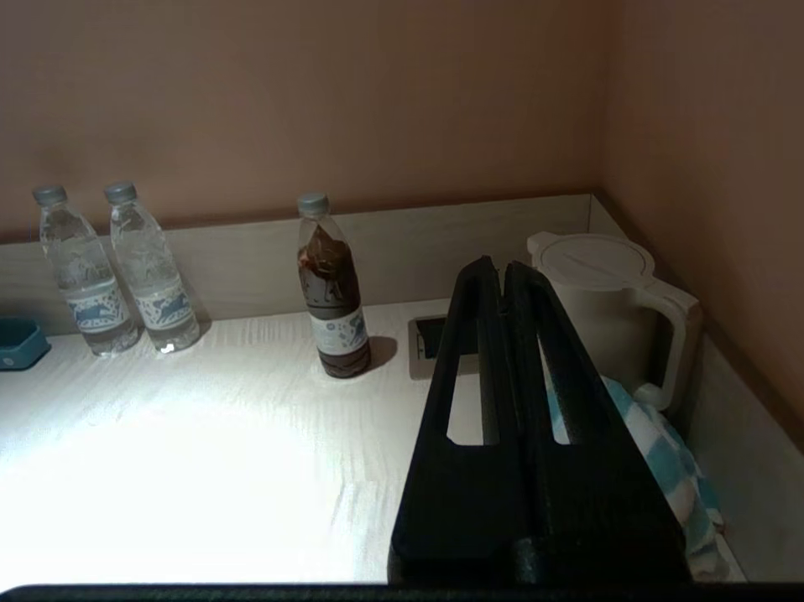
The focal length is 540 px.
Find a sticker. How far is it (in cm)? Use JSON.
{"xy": [339, 334], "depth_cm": 64.6}
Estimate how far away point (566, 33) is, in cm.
64.9
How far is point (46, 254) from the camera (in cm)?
67.2
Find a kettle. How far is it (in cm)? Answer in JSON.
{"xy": [597, 267], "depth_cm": 50.8}
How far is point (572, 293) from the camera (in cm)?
48.7
